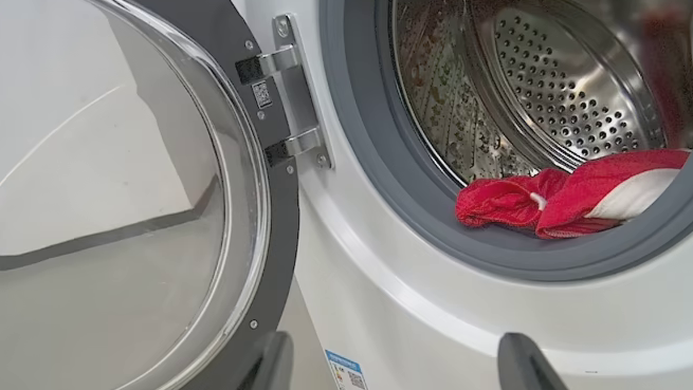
Would you say pixel (230, 33) or pixel (612, 382) is farther from the camera?
=> It's pixel (230, 33).
How far is pixel (126, 310) from where the picture was taken? Use cm.
=> Maybe 40.7 centimetres.
Which sits further from the lens, pixel (115, 201) or pixel (274, 60)?
=> It's pixel (274, 60).
How long would a straight line from pixel (230, 33) to pixel (115, 201) be? Use cm.
=> My estimate is 16.5 centimetres.
How long would a straight line from pixel (612, 382) to pixel (274, 60) be? Use cm.
=> Looks like 38.0 centimetres.
